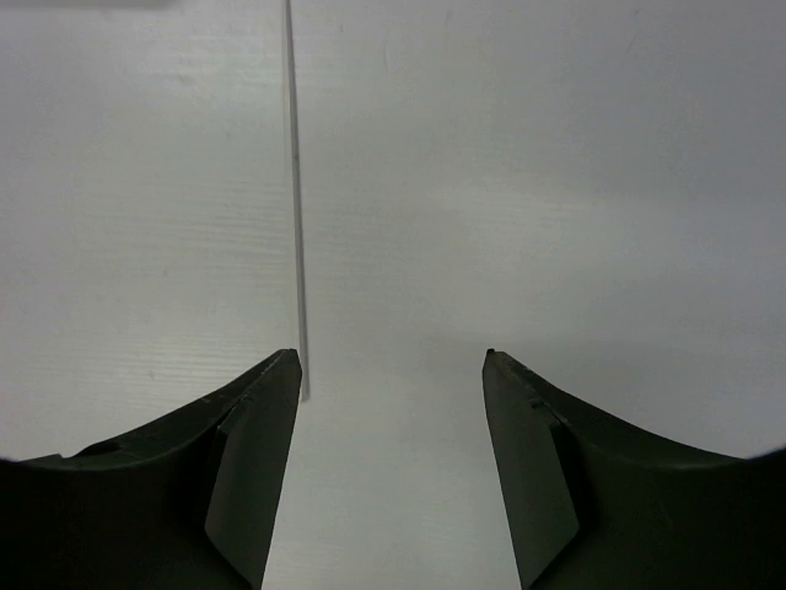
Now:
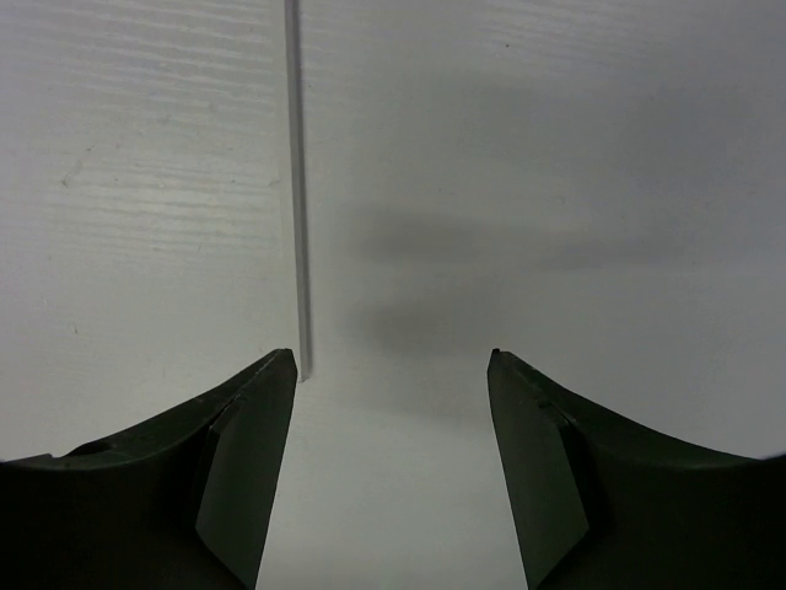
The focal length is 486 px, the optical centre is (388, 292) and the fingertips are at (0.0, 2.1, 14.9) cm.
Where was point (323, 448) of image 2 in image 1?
[319, 464]
